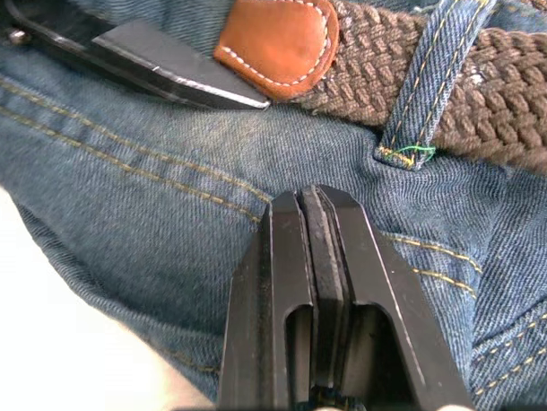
which of the spot at [17, 173] and the belt located at [492, 96] does the camera see from farther away
Reply in plain English. -> Checking the spot at [17, 173] against the belt located at [492, 96], the farther from the camera turns out to be the spot at [17, 173].
How far does the shorts located at [152, 205] lie from the point of view of this shot (mm)? Reply in plain English. -> From the viewpoint of this photo, the shorts located at [152, 205] is 102 millimetres away.
i need the depth for the spot at [126, 52]
Report lengths in mm. Reply in plain English. -> The distance from the camera to the spot at [126, 52] is 110 millimetres.
What is the Euclidean distance between the shorts located at [152, 205] and the belt located at [492, 96] (mm)? Reply in plain English. -> distance from the shorts located at [152, 205] to the belt located at [492, 96] is roughly 98 millimetres
Could you work out the distance between the spot at [486, 188] and the spot at [72, 254] (mm)? Reply in plain English. -> Between the spot at [486, 188] and the spot at [72, 254], the distance is 126 millimetres.
I want to know how far the spot at [211, 164] is from the spot at [107, 336]. Report lengths in mm. Reply in plain English. -> The distance from the spot at [211, 164] to the spot at [107, 336] is 58 millimetres.
